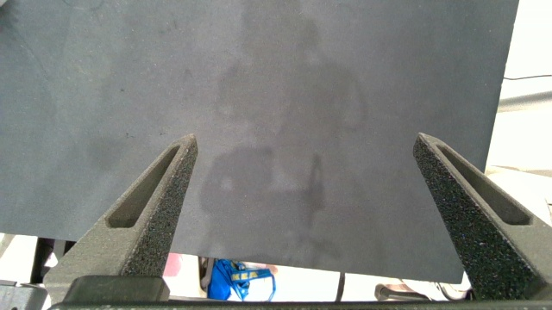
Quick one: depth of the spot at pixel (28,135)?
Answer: around 26.9 centimeters
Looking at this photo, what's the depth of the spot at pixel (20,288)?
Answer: around 32.9 centimeters
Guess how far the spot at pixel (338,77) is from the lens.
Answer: around 30.9 centimeters
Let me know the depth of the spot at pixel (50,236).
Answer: around 27.7 centimeters
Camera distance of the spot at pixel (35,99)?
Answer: around 26.8 centimeters
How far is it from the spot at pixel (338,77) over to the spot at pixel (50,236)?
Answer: around 33.9 centimeters
